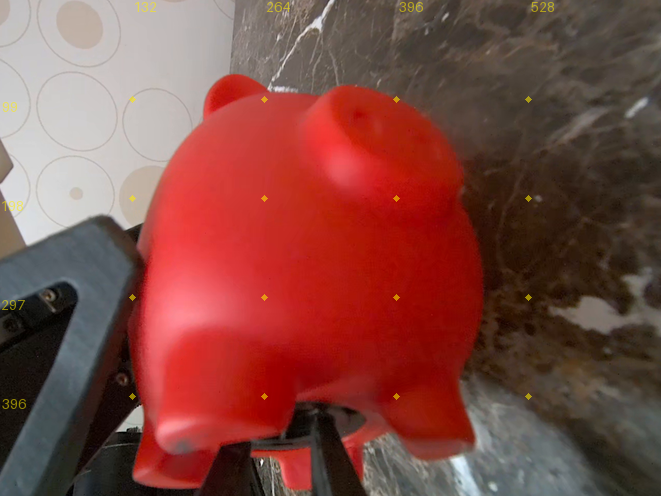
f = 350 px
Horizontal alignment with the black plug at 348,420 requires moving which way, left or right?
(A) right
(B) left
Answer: (A) right
